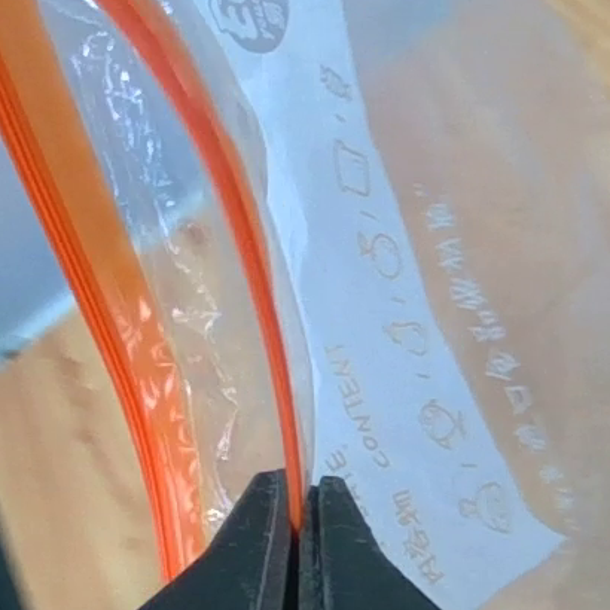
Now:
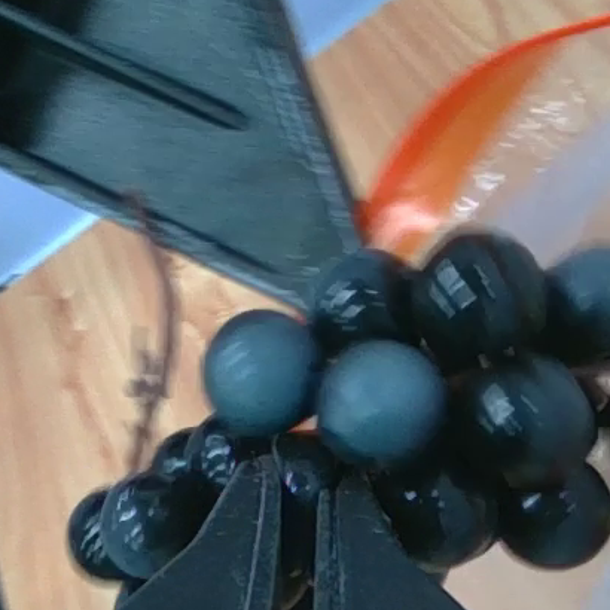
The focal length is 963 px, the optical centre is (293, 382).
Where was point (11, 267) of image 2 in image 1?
[14, 328]
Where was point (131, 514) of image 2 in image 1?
moved
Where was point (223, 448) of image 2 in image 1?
moved
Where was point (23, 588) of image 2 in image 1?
out of view
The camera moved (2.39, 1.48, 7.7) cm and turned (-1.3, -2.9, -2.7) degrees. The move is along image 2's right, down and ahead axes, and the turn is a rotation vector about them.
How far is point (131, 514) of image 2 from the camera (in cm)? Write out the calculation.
Same point in image 1: it moved, so can't triangulate
Estimated depth: about 14.1 cm
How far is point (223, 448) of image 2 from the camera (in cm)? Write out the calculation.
Same point in image 1: it moved, so can't triangulate
Estimated depth: about 14.3 cm
